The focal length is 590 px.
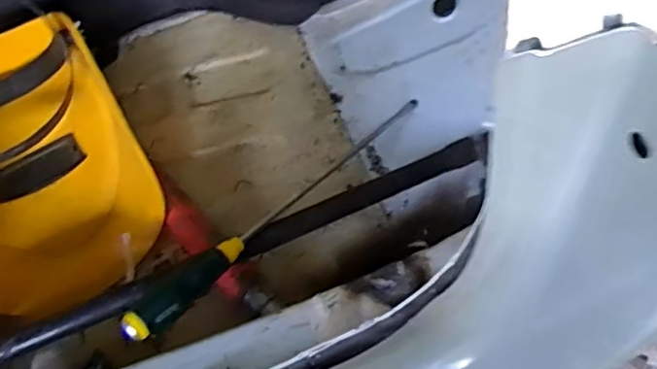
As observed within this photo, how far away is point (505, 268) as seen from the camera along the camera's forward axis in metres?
0.381

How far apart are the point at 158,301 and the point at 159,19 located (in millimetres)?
476

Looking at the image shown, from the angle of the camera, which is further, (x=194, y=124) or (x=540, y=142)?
(x=194, y=124)

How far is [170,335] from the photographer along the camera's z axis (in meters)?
0.644

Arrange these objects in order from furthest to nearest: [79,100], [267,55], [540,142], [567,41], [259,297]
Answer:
1. [267,55]
2. [79,100]
3. [259,297]
4. [540,142]
5. [567,41]

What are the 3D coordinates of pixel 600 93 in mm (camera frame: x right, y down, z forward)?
(116, -39, 255)

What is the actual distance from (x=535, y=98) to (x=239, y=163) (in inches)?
20.39

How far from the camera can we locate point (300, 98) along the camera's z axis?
75.7cm

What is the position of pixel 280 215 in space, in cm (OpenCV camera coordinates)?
(-4.8, 3.1, 59.9)

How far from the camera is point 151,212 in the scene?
65.9cm

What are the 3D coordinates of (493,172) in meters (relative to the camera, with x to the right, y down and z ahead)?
(0.080, -0.006, 0.290)

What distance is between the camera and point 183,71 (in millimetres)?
811

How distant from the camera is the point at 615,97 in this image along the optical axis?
0.256 m

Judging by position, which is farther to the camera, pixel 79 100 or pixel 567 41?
pixel 79 100

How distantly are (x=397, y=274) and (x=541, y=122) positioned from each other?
0.965 ft

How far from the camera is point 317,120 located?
2.425 feet

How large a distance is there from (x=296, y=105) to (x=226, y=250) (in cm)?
25.6

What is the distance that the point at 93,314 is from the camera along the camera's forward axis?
56.2cm

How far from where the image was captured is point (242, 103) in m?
0.775

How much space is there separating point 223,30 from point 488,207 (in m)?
0.608

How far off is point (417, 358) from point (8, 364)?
0.380 metres

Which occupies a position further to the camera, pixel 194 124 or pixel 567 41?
pixel 194 124

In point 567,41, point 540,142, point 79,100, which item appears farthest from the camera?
point 79,100
